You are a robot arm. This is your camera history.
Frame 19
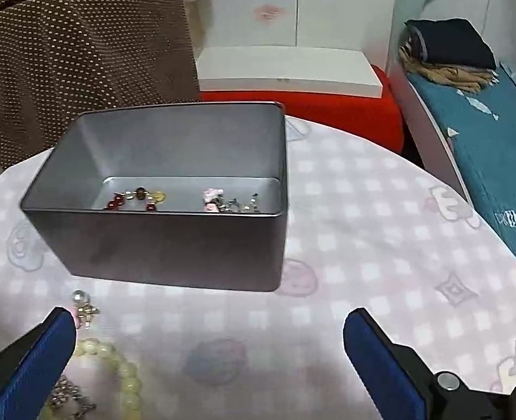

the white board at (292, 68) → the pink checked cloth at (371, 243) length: 96.7 centimeters.
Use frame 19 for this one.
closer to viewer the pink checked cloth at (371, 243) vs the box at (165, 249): The box.
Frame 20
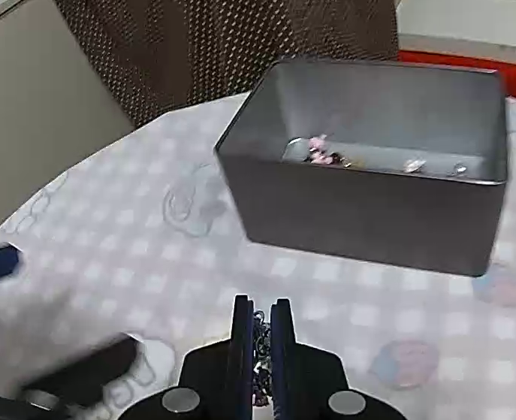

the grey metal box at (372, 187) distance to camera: 20.3 centimeters.
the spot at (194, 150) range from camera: 34.8 centimeters.
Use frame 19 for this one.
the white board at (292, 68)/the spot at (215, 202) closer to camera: The spot at (215, 202).
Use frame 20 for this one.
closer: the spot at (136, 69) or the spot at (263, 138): The spot at (263, 138).
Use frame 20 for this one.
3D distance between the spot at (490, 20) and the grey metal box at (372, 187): 106.2 centimeters.
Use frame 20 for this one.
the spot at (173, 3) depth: 69.4 centimeters.
